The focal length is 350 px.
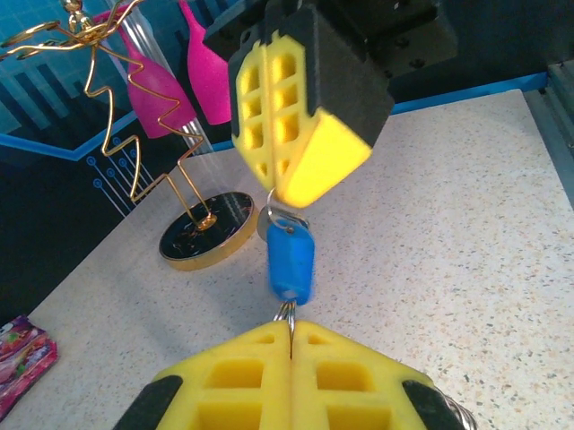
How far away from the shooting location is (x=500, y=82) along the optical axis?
589mm

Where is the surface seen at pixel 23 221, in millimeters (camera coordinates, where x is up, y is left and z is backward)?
(-11, 414, -543)

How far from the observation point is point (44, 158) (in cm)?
58.0

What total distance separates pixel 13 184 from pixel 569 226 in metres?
0.717

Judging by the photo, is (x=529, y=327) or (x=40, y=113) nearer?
(x=529, y=327)

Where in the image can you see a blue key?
(291, 259)

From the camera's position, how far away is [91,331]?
1.459 feet

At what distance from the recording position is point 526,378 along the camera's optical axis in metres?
0.230

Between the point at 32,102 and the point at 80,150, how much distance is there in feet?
0.336

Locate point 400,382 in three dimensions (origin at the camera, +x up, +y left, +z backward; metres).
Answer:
(-0.031, -0.021, -0.063)

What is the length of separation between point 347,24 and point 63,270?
24.63 inches

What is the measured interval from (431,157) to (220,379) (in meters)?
0.466

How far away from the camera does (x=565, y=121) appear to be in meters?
0.433

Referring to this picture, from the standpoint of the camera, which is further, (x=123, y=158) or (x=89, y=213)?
(x=123, y=158)

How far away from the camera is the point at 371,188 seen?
46.9cm

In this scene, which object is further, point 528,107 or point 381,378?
point 528,107

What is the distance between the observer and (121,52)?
0.729m

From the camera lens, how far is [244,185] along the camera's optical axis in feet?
2.015
